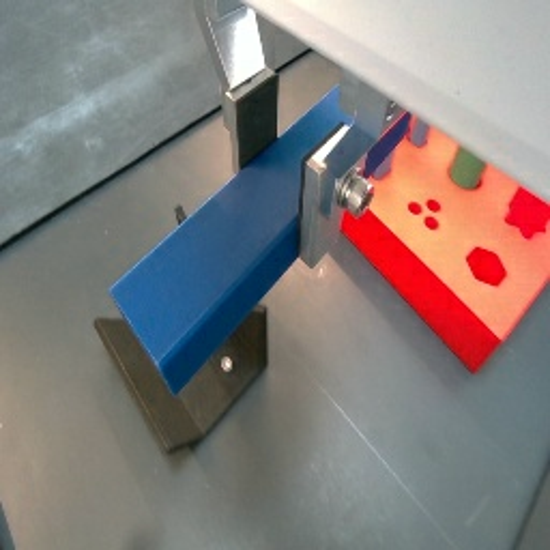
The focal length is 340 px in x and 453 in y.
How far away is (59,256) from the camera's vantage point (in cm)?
38.3

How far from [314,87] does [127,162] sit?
0.304 m

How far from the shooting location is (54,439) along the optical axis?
28.9cm

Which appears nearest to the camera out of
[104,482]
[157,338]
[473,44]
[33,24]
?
[473,44]

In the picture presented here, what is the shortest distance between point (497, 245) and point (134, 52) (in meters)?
0.473

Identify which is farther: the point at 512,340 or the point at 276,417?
the point at 512,340

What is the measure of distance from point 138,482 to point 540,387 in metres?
0.362

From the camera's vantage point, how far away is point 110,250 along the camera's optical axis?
387mm

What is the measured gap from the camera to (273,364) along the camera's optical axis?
12.62 inches

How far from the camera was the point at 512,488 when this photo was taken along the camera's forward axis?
0.268m

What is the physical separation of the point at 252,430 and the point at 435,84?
0.875 feet

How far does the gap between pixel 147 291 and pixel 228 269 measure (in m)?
0.030

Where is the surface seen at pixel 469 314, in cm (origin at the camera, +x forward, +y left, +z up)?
(29.1, -17.5, -2.6)

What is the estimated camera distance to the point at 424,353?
1.064 ft

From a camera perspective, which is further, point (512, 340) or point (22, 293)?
point (22, 293)

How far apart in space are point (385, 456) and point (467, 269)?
14.8 centimetres

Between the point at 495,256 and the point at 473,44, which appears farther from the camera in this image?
the point at 495,256

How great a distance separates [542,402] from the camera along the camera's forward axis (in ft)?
0.984

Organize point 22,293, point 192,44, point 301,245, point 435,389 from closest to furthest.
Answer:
point 301,245
point 435,389
point 22,293
point 192,44

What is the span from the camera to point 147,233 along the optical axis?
1.310ft

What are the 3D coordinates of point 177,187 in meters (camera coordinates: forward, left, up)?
(0.434, 0.119, 0.085)

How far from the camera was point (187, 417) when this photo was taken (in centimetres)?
28.7

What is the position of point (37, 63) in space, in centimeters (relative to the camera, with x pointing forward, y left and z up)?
(40.3, 28.0, 19.3)
